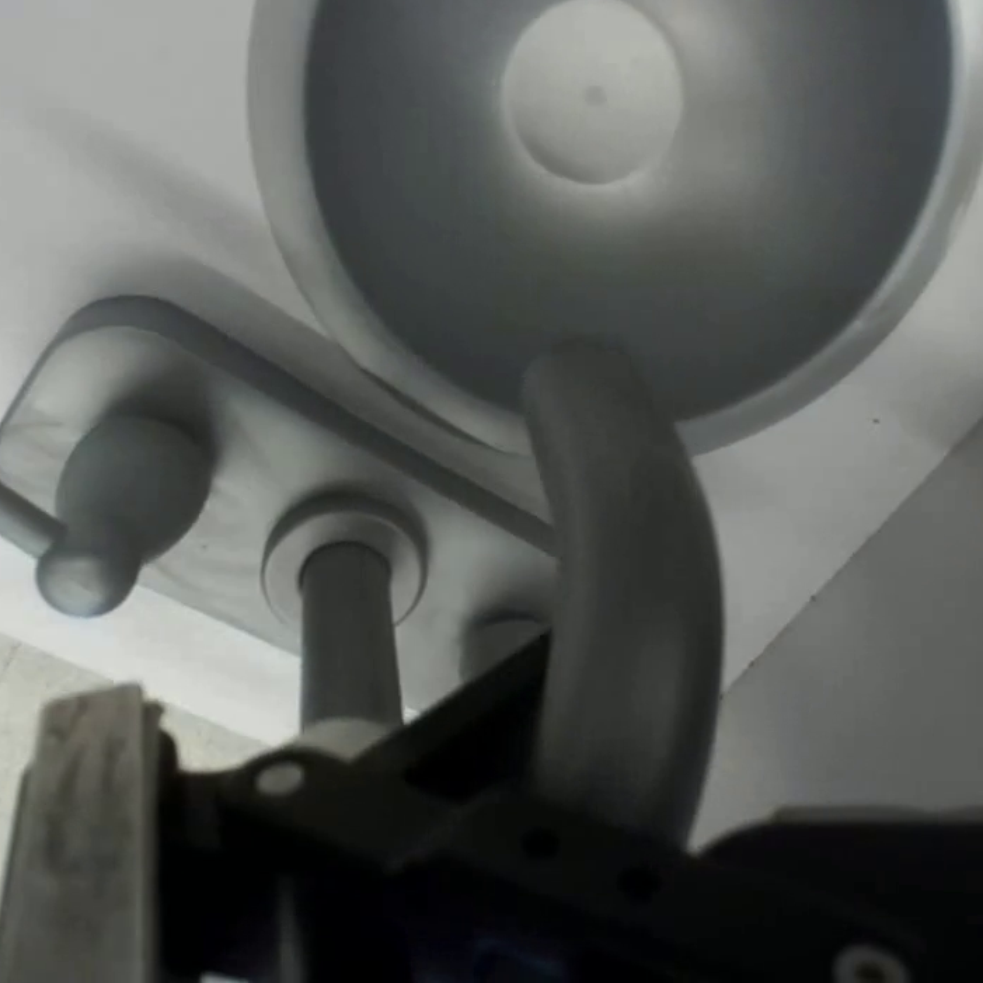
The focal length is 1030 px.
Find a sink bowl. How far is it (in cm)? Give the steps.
Position in the image: (645, 160)
Opposite edges: (267, 212), (958, 212)
Size in pixels = 958 - 267 = 691 px
True size ≈ 15.9 cm
Depth = focal length × true size / size in pixels = 1030 × 15.9 / 691 = 23.7 cm
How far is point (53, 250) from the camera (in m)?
0.228
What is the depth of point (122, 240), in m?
0.229
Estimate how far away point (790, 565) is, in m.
0.300
